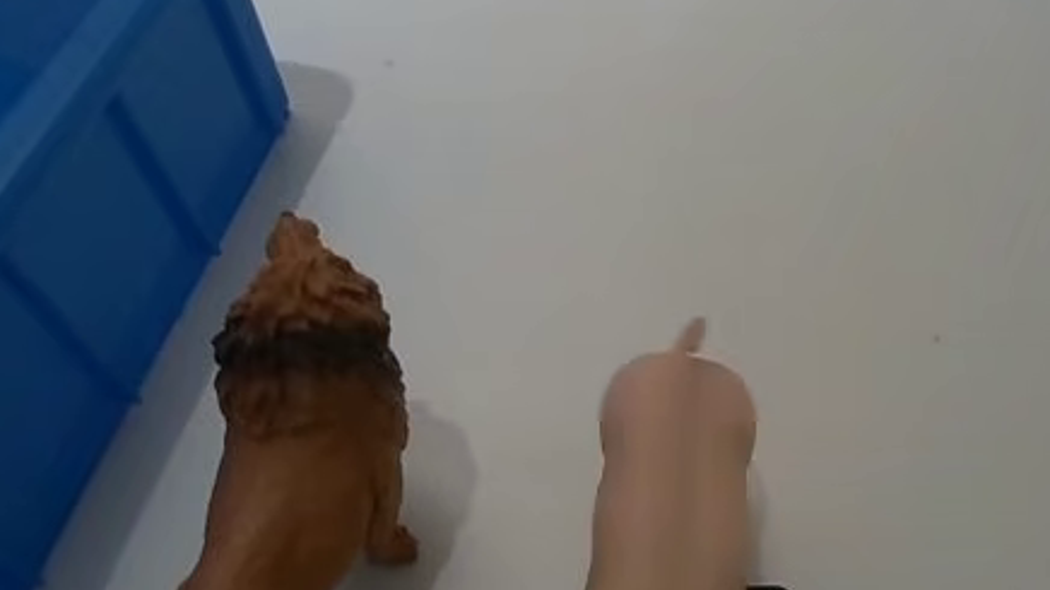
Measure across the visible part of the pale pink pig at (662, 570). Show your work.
True size ≈ 2.8 cm
Edge pixels: (590, 569), (749, 572)
Apparent size = sqrt((749 - 590)^2 + (572 - 569)^2) = 159 px
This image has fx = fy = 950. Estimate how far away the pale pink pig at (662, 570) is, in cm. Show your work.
Distance from the camera = focal length * true size / apparent size = 950 * 2.8 / 159 = 16.7 cm
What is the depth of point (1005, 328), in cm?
23.7
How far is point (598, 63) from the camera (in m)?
0.294
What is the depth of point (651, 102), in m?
0.284
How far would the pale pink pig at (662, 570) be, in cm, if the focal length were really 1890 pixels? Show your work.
Distance from the camera = focal length * true size / apparent size = 1890 * 2.8 / 159 = 33.3 cm
